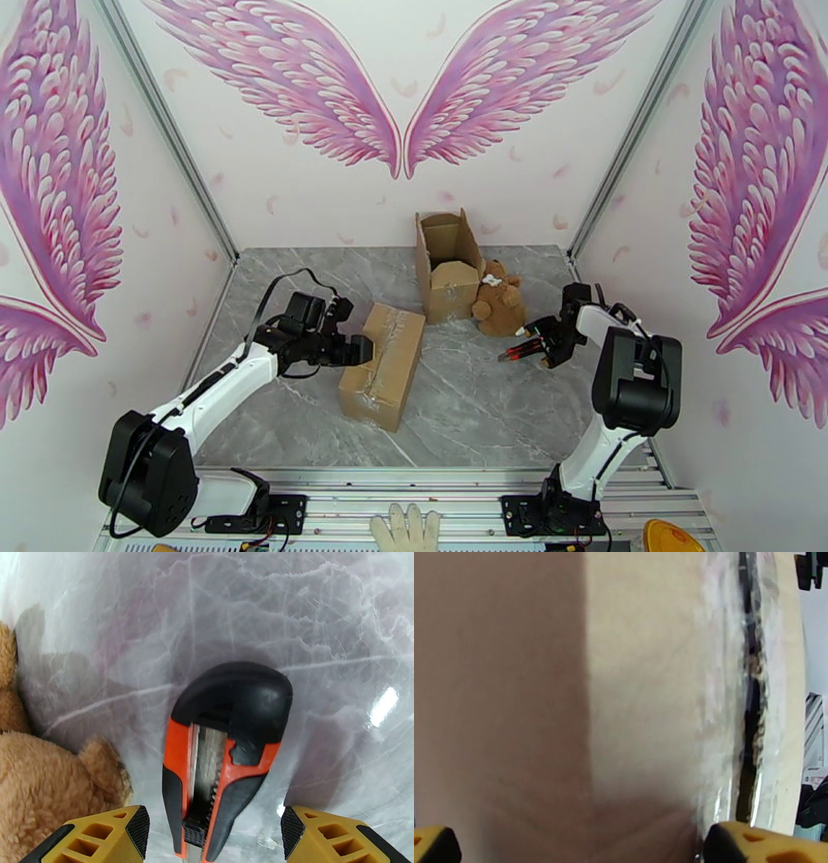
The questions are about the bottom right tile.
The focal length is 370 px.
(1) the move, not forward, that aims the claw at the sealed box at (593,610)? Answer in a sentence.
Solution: 1 mm left and 62 mm up should do it.
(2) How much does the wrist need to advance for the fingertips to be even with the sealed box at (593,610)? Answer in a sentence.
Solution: It's 6 mm.
